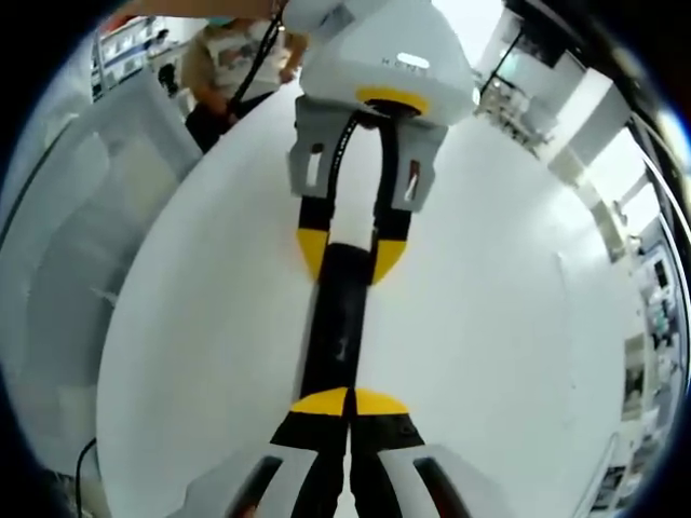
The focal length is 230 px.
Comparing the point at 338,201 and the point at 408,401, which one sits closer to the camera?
the point at 408,401

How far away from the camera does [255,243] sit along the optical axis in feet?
0.626

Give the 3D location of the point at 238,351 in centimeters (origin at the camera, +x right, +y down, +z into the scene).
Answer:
(-8.3, 5.6, 15.5)

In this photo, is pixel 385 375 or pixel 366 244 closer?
pixel 385 375

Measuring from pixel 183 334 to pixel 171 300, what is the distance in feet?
0.109

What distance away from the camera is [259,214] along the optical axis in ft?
0.665

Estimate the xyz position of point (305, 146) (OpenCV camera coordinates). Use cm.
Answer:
(-2.4, -7.7, 11.7)

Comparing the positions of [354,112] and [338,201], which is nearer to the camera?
[354,112]

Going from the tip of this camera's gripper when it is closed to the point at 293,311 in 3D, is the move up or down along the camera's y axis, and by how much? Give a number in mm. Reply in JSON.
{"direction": "up", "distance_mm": 29}

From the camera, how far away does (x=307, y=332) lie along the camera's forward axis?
170mm

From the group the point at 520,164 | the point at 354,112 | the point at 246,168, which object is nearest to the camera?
the point at 354,112

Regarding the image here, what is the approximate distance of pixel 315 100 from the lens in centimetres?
9.6

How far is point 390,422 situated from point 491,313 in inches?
7.72

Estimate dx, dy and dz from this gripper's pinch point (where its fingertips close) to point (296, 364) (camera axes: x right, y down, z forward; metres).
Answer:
(-0.049, 0.009, 0.032)

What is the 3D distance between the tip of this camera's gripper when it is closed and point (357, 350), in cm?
3.5

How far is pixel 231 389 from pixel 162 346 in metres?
0.073

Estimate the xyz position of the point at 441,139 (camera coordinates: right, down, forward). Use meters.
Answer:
(0.058, -0.085, 0.113)

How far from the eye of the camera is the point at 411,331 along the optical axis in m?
0.185

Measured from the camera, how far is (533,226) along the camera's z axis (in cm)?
29.4

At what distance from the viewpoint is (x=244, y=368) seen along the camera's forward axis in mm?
151

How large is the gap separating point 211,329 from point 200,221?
0.357 ft

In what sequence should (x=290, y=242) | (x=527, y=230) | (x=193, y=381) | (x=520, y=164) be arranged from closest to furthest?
(x=193, y=381)
(x=290, y=242)
(x=527, y=230)
(x=520, y=164)

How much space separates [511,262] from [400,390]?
219 millimetres

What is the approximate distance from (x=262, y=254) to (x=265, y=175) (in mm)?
101

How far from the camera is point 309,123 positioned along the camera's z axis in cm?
10.7

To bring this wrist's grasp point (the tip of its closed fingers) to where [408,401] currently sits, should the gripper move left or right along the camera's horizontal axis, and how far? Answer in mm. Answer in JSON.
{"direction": "right", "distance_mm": 39}

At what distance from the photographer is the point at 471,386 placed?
0.174 meters
